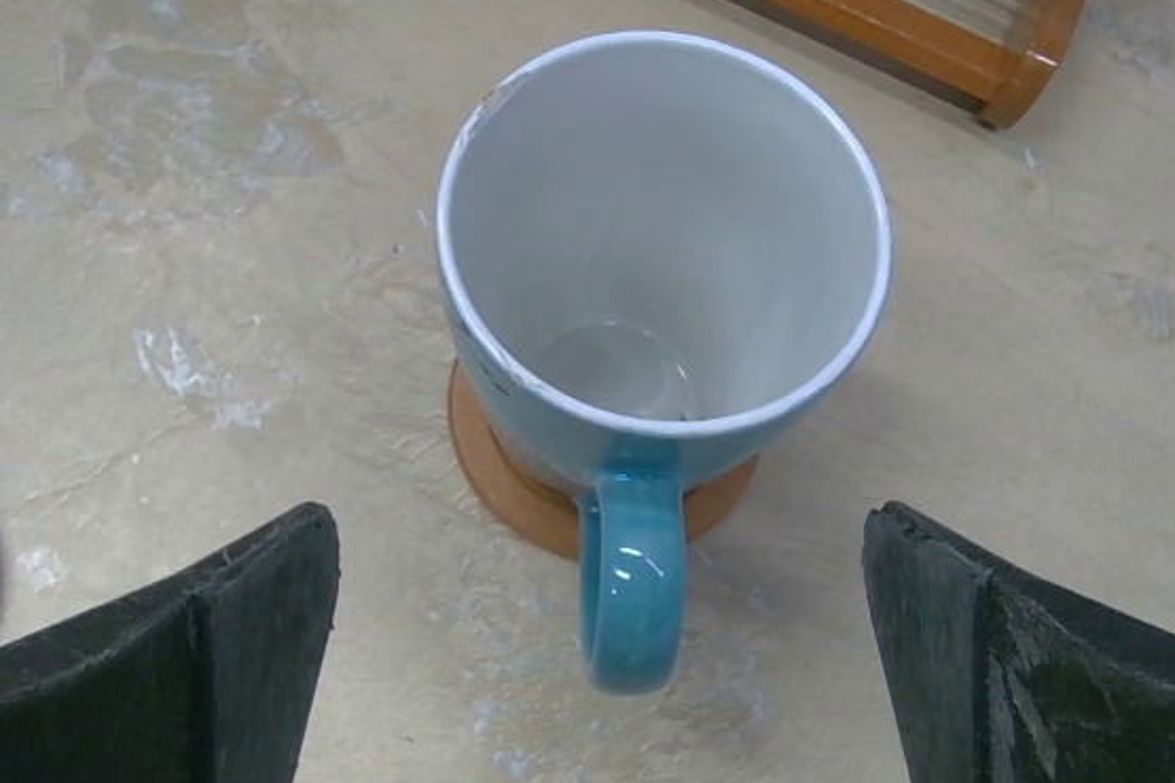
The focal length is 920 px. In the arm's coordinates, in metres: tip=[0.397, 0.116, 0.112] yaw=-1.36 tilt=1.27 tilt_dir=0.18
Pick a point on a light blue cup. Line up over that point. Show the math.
Light blue cup: pixel (663, 223)
Going straight down, the gripper lands at: (592, 547)
Error right in the picture ≈ 0.018 m
Error up in the picture ≈ 0.084 m
Picture right, in the arm's axes = (cos(yaw), sin(yaw)) = (cos(-1.36), sin(-1.36)) = (0.209, -0.978)
Picture up, in the arm's axes = (-sin(yaw), cos(yaw)) = (0.978, 0.209)
Move = error right * picture right + error up * picture up = 0.018 * (0.209, -0.978) + 0.084 * (0.978, 0.209) = (0.086, 0.000) m
New position = tip + move = (0.397, 0.116) + (0.086, 0.000) = (0.483, 0.116) m
Length of the move = sqrt(0.086^2 + 0.000^2) = 0.086 m
Lined up to begin with (within 0.02 m)? 0.086 >= 0.02, so no
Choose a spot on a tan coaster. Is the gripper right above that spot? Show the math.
Tan coaster: pixel (521, 498)
Going straight down, the gripper lands at: (592, 547)
Error right in the picture ≈ -0.013 m
Error up in the picture ≈ 0.034 m
Picture right, in the arm's axes = (cos(yaw), sin(yaw)) = (cos(-1.36), sin(-1.36)) = (0.209, -0.978)
Picture up, in the arm's axes = (-sin(yaw), cos(yaw)) = (0.978, 0.209)
Move = error right * picture right + error up * picture up = -0.013 * (0.209, -0.978) + 0.034 * (0.978, 0.209) = (0.031, 0.020) m
New position = tip + move = (0.397, 0.116) + (0.031, 0.020) = (0.428, 0.136) m
Length of the move = sqrt(0.031^2 + 0.020^2) = 0.037 m
Lined up (within 0.02 m)? 0.037 >= 0.02, so no
